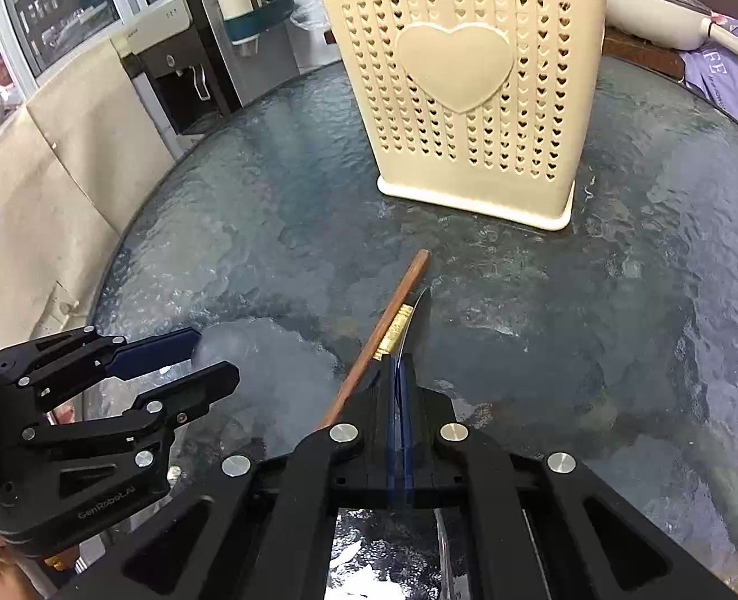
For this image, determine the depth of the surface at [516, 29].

About 10.0 centimeters

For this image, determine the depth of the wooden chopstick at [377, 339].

About 16.9 centimeters

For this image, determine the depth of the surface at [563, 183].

About 15.9 centimeters

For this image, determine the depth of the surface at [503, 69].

About 12.0 centimeters

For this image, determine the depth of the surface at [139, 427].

About 10.1 centimeters

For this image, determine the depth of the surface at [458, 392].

About 15.2 centimeters

